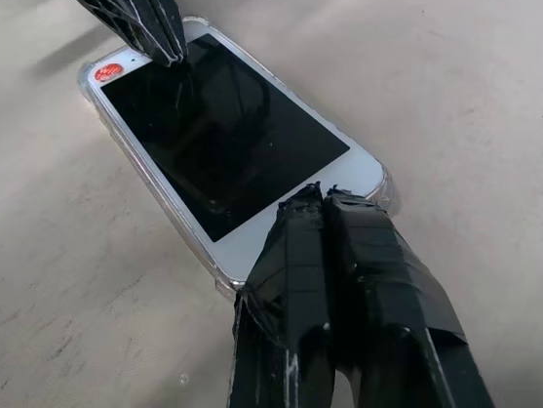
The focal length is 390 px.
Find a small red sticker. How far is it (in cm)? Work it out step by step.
Position in the image: (112, 70)
Edges: (96, 77), (121, 66)
Size in the image = √((121 - 96)² + (77 - 66)²) = 27 px
Actual size ≈ 1.0 cm
Distance = focal length × actual size / size in the image = 390 × 1.0 / 27 = 14.4 cm
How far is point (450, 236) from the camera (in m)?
0.104
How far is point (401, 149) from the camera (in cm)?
12.1
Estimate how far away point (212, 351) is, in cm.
9.2
